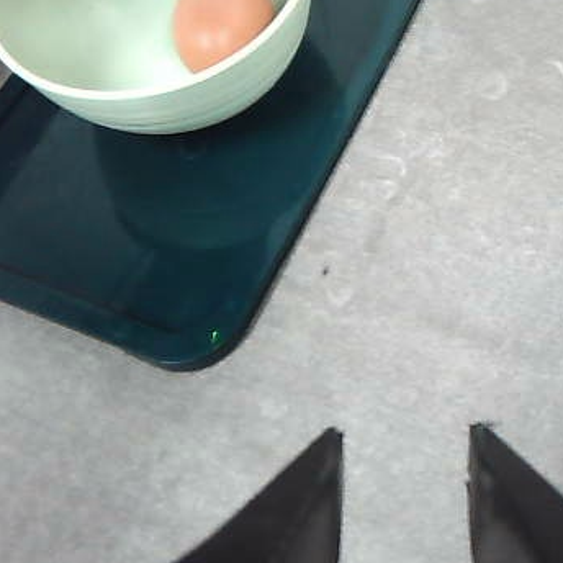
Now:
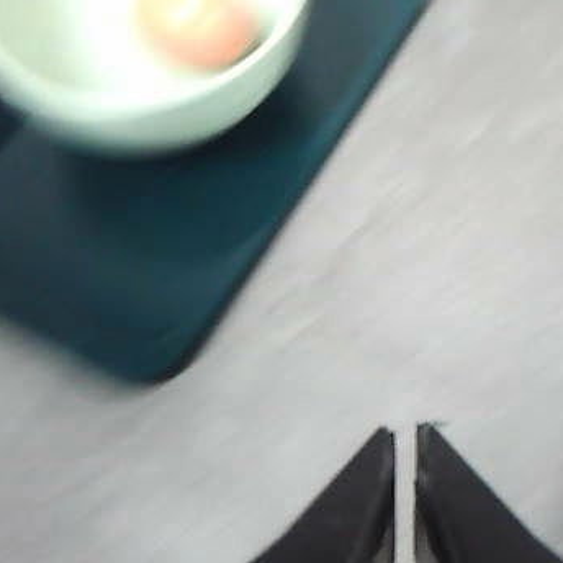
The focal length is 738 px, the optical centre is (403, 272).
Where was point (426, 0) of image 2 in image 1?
out of view
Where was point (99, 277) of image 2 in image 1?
[140, 266]
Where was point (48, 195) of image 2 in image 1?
[84, 189]
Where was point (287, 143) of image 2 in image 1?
[314, 114]
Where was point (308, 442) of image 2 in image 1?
[360, 415]
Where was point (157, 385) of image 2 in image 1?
[208, 368]
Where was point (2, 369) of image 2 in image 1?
[56, 364]
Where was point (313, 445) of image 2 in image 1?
[365, 418]
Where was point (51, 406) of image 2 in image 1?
[106, 397]
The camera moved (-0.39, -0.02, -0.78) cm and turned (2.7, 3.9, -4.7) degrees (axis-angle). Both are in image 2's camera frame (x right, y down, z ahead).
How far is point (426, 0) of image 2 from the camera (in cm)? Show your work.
Match in image 1: out of view, so can't triangulate
Depth ≈ 39.4 cm
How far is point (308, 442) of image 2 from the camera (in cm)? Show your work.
Match in image 1: (360, 415)
Lens distortion: small
Without the rotation = (360, 415) rotated by (-2.7, -3.9, 4.7) degrees = (295, 446)
Disparity in x = 295 - 308 = -13 px
Pixels from centre = 295 - 403 = -108 px
Depth = (focal length × move right - pixels from centre × move ahead) / disparity = (738 × (-0.39) - (-108) × (-0.78)) / (-13) = (-287.82 - 84.24) / (-13) = -372.06 / (-13) = 28.6 cm
